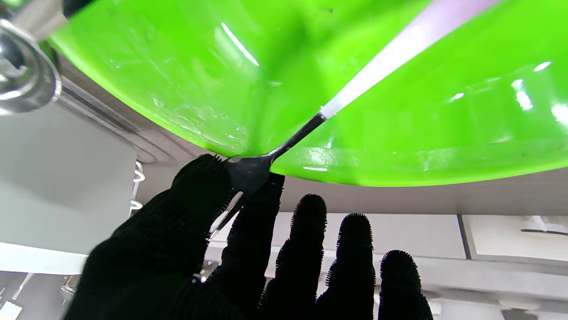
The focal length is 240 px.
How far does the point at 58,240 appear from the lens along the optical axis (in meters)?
0.128

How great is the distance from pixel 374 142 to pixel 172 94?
0.280ft

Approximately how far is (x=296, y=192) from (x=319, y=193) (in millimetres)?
29

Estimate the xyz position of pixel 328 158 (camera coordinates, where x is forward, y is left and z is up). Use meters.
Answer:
(0.112, -0.023, 0.005)

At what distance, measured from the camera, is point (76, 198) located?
14.4 cm

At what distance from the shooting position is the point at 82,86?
0.544 feet

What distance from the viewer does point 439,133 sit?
10.0cm

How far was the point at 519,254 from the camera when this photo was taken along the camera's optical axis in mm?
262

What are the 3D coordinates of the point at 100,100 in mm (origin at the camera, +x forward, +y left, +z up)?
(181, 133, 52)

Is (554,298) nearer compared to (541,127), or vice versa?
(541,127)

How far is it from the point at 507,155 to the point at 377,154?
0.150 ft

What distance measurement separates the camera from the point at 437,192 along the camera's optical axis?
25.1cm

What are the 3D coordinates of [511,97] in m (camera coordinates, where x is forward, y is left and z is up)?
(0.088, -0.086, 0.027)

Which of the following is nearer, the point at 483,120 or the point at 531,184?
the point at 483,120

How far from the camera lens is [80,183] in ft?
0.489

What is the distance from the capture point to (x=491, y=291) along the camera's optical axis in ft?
0.829

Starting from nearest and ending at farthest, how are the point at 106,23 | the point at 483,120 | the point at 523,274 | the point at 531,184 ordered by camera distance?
1. the point at 106,23
2. the point at 483,120
3. the point at 531,184
4. the point at 523,274

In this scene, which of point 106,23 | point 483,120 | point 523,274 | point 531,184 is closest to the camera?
point 106,23

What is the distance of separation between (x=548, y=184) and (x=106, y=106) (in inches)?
14.69

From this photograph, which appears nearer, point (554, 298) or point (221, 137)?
point (221, 137)

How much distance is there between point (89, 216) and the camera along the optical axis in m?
0.148

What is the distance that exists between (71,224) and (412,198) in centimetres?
30.5

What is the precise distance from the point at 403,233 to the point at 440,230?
0.140 ft
